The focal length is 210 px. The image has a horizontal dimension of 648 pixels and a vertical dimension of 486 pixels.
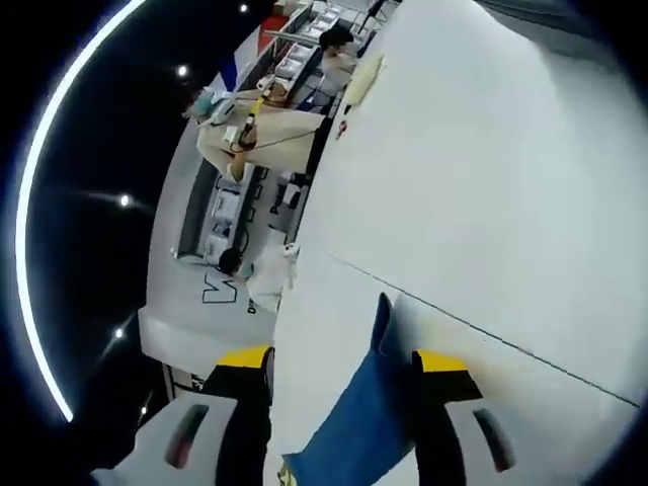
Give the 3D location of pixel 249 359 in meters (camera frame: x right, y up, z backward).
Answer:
(-0.041, -0.051, -0.086)

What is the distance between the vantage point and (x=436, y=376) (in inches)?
2.77

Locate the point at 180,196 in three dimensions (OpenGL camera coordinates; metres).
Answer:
(-1.612, 0.581, -1.735)

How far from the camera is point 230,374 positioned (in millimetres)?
73

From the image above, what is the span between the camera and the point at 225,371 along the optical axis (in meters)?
0.074

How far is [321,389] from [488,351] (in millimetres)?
198

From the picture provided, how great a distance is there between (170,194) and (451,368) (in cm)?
253.7

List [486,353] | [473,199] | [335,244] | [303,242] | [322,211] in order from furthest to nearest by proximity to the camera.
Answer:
[303,242], [322,211], [335,244], [473,199], [486,353]

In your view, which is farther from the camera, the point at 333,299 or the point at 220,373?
the point at 333,299

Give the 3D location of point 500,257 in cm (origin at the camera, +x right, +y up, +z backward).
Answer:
(7.1, -0.2, -7.2)

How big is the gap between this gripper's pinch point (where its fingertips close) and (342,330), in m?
0.077

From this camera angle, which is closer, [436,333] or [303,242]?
[436,333]

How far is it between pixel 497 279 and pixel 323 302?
22.4cm

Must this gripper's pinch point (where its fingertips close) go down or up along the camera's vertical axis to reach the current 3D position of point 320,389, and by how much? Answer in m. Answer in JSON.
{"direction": "down", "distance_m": 0.101}

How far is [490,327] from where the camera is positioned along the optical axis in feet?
0.225

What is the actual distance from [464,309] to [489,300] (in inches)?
0.57

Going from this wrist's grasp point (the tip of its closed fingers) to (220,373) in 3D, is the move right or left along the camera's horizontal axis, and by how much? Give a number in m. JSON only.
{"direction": "left", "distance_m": 0.061}

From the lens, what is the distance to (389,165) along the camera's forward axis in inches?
7.39

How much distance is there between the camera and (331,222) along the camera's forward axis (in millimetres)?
322

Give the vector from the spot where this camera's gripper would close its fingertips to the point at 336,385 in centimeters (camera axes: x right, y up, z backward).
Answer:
(-1.1, -7.4, -5.3)

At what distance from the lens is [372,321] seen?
0.516 ft

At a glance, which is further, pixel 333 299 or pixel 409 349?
pixel 333 299

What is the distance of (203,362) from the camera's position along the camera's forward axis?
2.132 metres

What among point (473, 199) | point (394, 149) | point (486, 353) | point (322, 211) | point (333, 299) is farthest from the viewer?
point (322, 211)

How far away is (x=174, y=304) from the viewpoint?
6.321 feet

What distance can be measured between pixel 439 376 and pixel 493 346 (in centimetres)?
2.6

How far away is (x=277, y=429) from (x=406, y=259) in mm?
481
